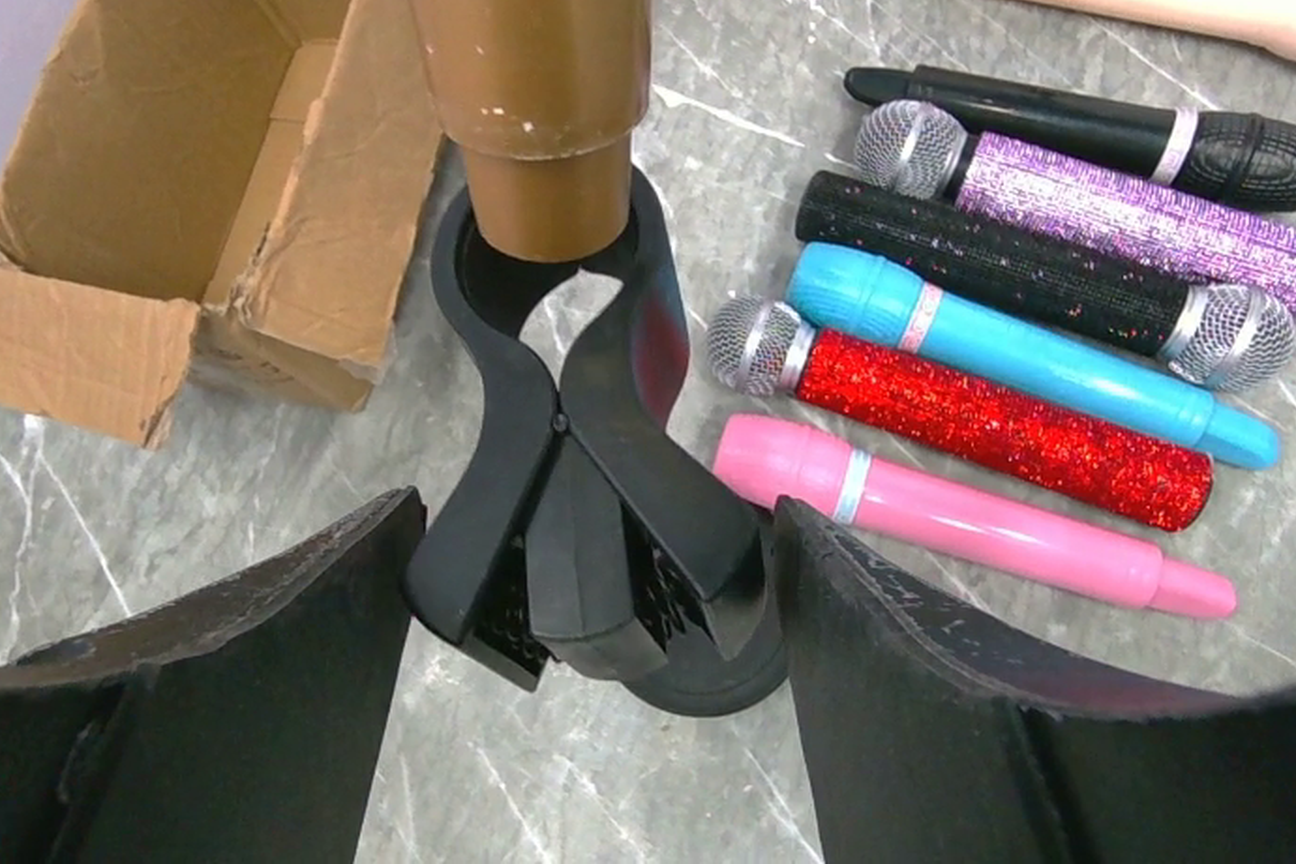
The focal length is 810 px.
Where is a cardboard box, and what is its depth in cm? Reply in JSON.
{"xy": [192, 240], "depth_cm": 47.9}
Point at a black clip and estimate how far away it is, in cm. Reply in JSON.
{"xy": [589, 550], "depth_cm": 12.1}
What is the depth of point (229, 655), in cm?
7.8
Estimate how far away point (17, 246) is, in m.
0.380
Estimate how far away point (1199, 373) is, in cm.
37.4
